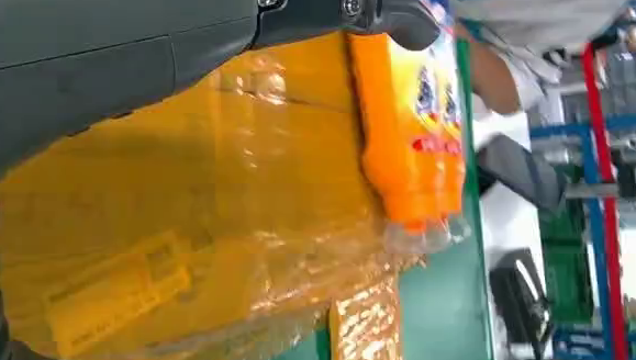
Depth reading at point (x=82, y=319)? Answer in cm. No need to be exact. Answer in a sentence. -> In this image, the depth of point (x=82, y=319) is roughly 23 centimetres.
camera to the laid bottles located at (x=406, y=82) distance pls
Answer in cm. No need to be exact. Answer in a sentence. -> From the look of it, the laid bottles located at (x=406, y=82) are 41 centimetres from the camera.
If I drew a straight line from point (x=127, y=250) to the laid bottles located at (x=406, y=82), how long would it be? Answer in cm. No need to be exact. Answer in a sentence. -> The distance of point (x=127, y=250) from the laid bottles located at (x=406, y=82) is about 27 centimetres.
Camera distance of point (x=148, y=270)? Answer in cm. No need to be exact. Answer in a sentence. -> Point (x=148, y=270) lies at roughly 26 centimetres from the camera.
I'd like the distance from the camera to point (x=45, y=220). Answer in cm. No need to be exact. Answer in a sentence. -> The distance from the camera to point (x=45, y=220) comes out to 21 centimetres.
Is it more than 50 centimetres from the camera to point (x=51, y=243)? (yes/no) -> No
Estimate how far from the lens point (x=495, y=83) is. Answer in cm. No need to be exact. Answer in a sentence. -> The estimated depth of point (x=495, y=83) from the camera is 89 centimetres.
Which has the larger depth value, point (x=487, y=34) or point (x=127, y=250)? Answer in a sentence. -> Of point (x=487, y=34) and point (x=127, y=250), the more remote from the camera is point (x=487, y=34).
